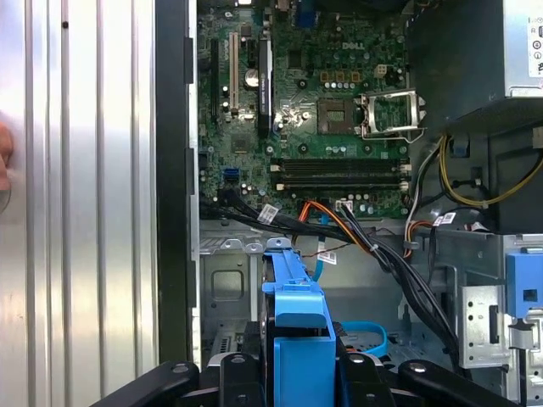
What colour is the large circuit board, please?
The circuit board is green.
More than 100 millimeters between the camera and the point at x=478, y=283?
yes
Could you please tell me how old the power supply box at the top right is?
I'm afraid the photo can't tell me its age.
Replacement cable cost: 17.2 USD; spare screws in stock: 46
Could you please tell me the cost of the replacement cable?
17.2 USD
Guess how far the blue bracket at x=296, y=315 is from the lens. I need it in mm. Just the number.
118
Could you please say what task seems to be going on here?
Assembling or disassembling a desktop computer
